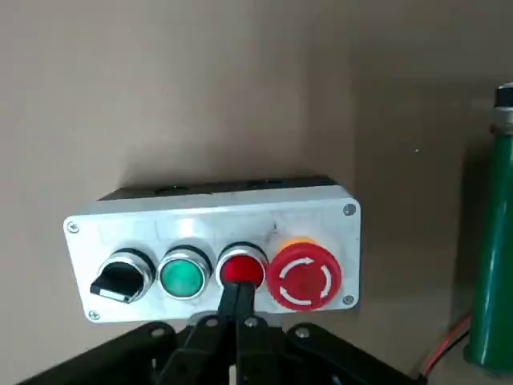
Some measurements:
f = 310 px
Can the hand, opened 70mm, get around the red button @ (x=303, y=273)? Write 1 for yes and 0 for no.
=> 1
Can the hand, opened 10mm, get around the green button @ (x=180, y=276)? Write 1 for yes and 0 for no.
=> 0
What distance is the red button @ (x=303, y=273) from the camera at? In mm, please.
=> 158
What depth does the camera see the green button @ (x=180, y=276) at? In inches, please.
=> 6.7
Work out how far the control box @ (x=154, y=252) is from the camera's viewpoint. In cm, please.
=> 17.9
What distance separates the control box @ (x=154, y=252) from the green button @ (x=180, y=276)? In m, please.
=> 0.023
